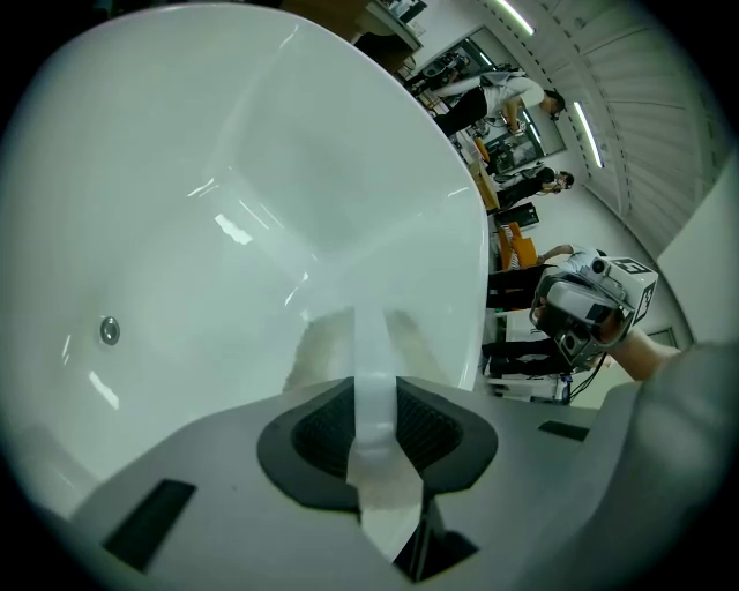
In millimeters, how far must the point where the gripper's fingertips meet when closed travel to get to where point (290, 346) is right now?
409

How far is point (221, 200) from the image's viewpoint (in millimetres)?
358

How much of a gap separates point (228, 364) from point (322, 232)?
0.425m

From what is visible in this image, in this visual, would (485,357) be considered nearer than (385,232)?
No

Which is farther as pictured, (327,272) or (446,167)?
(327,272)

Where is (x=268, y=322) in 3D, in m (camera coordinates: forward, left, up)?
(0.419, 0.265, -0.070)

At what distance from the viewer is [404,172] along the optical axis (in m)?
0.344

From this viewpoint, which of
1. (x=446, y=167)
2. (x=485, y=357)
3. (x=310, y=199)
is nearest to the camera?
(x=446, y=167)

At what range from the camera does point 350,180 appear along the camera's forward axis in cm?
37.1

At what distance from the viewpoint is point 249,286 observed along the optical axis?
15.88 inches

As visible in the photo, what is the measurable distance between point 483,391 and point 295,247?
2.194 m

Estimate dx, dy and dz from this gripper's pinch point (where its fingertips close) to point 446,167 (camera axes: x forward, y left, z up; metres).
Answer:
(0.206, -0.162, 0.337)

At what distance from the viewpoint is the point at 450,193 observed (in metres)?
0.351

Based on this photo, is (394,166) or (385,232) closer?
(394,166)

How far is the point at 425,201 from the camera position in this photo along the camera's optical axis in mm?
375

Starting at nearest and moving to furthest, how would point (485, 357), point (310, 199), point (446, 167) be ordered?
1. point (446, 167)
2. point (310, 199)
3. point (485, 357)

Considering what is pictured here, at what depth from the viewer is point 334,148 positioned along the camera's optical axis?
32.8 centimetres

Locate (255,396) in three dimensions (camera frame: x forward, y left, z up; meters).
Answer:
(0.368, 0.293, -0.260)

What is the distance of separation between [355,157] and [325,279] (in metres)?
0.331

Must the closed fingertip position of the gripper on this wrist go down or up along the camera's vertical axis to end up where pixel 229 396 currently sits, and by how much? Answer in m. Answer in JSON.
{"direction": "down", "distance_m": 0.196}

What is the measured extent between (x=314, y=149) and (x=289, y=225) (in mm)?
217

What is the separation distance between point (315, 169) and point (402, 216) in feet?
0.805

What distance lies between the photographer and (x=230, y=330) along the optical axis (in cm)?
36.0

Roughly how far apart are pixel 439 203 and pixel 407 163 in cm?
11.9

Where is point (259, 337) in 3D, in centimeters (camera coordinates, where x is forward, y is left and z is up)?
(40.1, 28.3, -10.7)

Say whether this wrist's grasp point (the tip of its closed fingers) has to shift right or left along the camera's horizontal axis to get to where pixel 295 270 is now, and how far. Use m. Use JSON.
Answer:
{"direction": "left", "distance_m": 0.221}

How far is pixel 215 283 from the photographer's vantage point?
0.351 m
